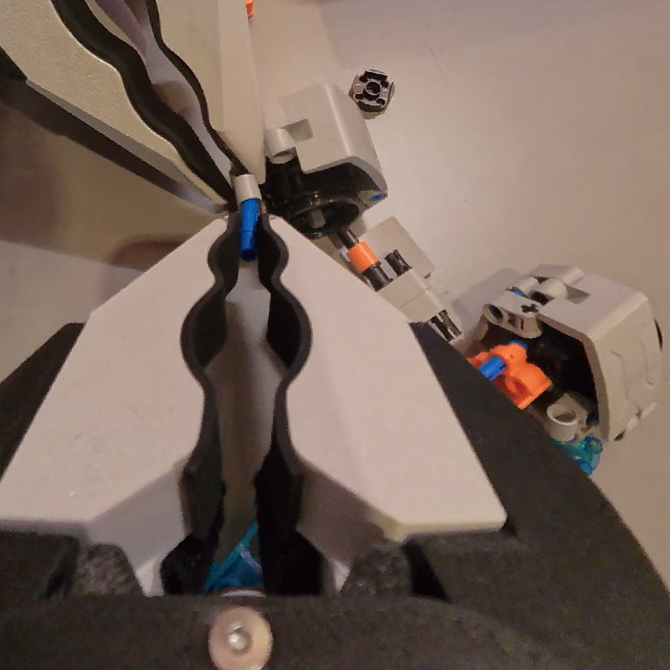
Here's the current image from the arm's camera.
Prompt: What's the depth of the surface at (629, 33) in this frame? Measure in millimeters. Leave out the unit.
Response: 226

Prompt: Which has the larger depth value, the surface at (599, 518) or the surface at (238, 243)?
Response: surface at (238, 243)

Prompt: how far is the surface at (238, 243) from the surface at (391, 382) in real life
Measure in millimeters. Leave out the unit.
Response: 60

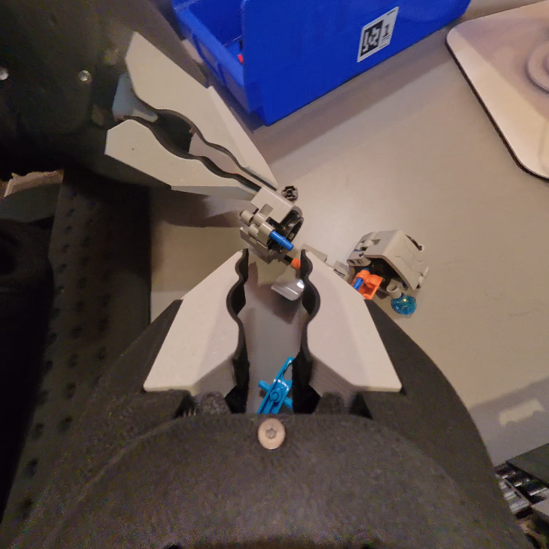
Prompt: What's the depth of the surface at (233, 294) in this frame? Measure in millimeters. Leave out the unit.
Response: 98

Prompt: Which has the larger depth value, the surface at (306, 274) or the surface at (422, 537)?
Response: surface at (306, 274)

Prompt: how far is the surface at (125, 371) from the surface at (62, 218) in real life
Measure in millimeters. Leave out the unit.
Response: 256

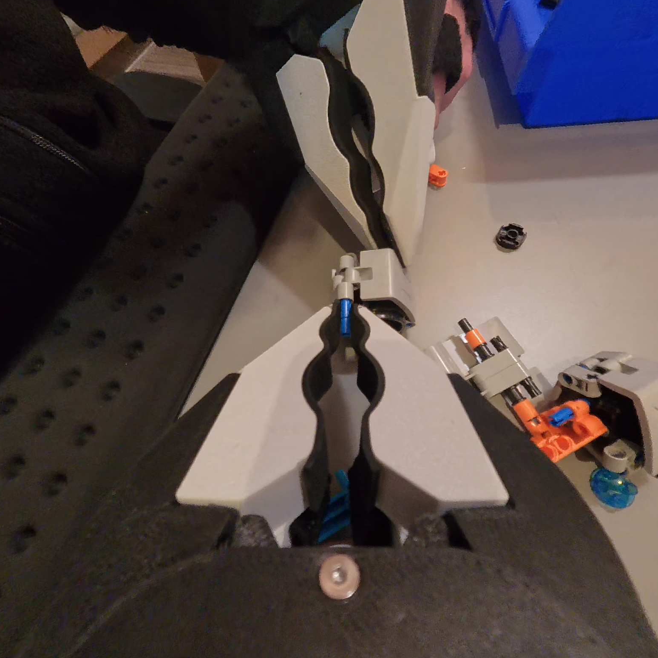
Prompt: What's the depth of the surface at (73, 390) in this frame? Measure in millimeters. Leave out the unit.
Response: 171

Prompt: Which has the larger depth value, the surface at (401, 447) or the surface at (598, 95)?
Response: surface at (598, 95)

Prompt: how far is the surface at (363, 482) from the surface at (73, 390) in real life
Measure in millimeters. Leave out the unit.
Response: 146

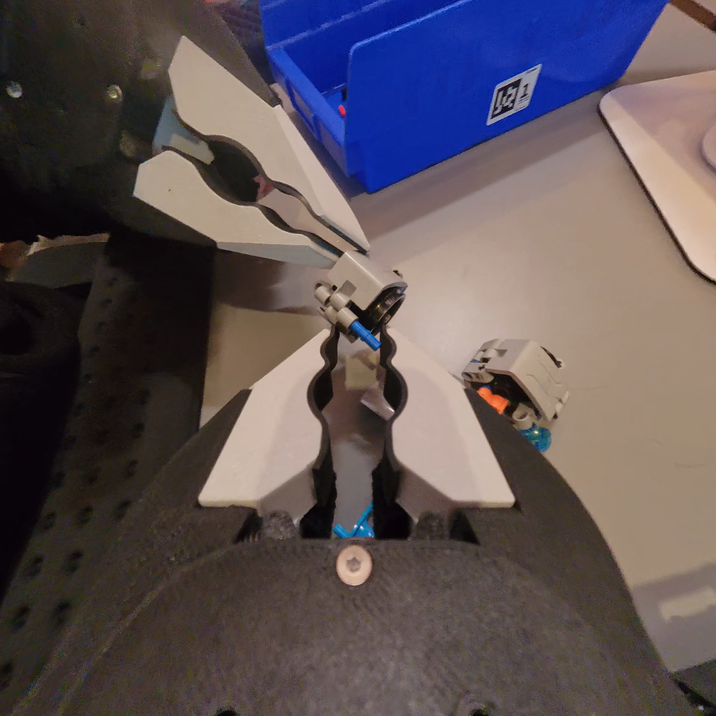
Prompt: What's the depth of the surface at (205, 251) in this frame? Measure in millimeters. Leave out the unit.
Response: 257

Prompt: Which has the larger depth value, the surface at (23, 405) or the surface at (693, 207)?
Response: surface at (693, 207)

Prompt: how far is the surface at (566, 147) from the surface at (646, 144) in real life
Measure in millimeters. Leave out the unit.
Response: 55

